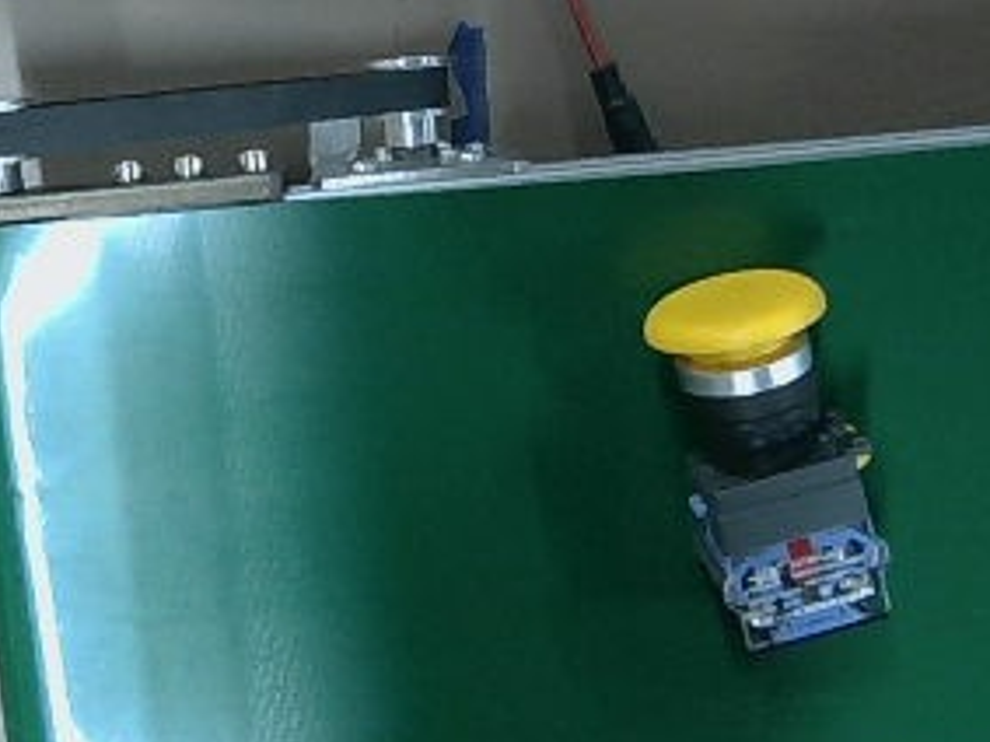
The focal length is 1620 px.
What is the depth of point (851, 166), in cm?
36.0
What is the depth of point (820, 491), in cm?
35.5
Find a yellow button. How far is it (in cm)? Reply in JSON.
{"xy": [725, 323], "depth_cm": 35.0}
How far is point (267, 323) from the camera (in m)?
0.364
